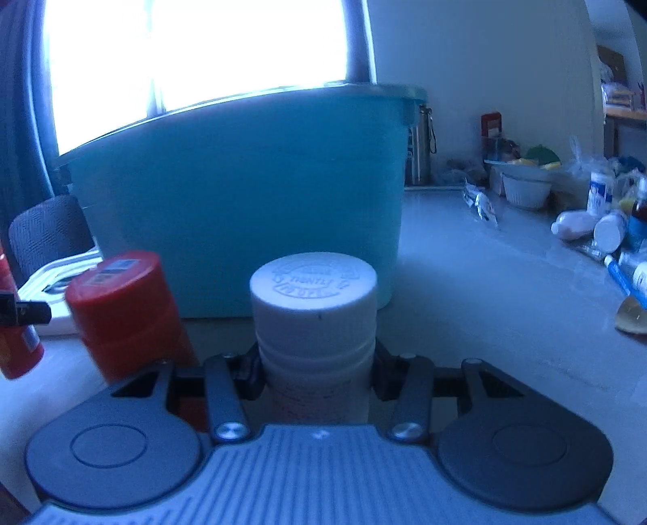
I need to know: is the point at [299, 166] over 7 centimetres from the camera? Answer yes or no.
Yes.
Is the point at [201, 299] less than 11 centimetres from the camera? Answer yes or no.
No.
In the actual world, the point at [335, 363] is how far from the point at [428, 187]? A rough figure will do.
Approx. 67 centimetres.
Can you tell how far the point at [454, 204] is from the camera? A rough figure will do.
Approx. 53 centimetres.
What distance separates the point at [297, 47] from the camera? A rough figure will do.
Approx. 79 centimetres.
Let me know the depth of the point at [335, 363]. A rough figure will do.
Approx. 9 centimetres.
